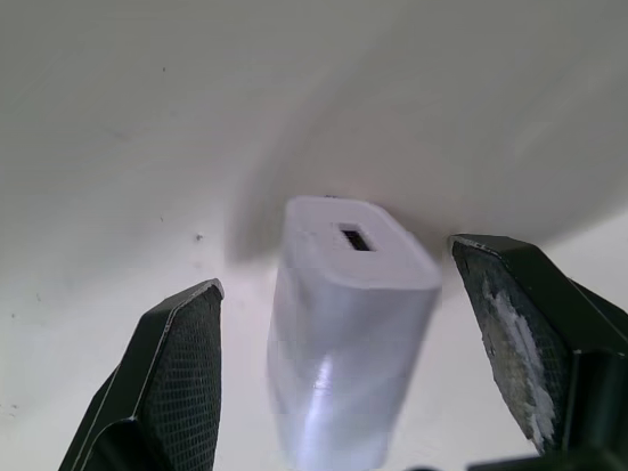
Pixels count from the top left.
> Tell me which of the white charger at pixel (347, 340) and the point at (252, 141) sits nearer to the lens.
The white charger at pixel (347, 340)
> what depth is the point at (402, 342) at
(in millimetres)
78 millimetres
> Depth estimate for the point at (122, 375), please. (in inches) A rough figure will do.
3 inches
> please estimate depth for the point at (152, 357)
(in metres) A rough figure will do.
0.07 metres
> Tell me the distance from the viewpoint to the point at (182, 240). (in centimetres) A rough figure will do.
11 centimetres
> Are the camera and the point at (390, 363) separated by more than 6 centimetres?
Yes
